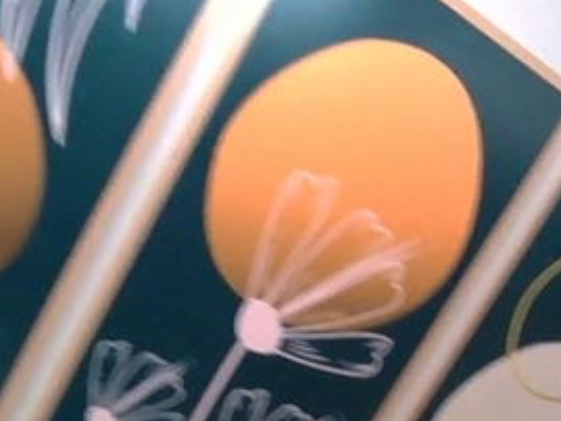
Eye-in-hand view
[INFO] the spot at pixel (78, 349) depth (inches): 26.2
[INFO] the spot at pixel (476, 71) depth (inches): 28.7
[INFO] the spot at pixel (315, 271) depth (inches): 28.8
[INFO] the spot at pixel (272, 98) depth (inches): 26.2
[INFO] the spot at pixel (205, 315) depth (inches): 27.7
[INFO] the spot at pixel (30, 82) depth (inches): 23.4
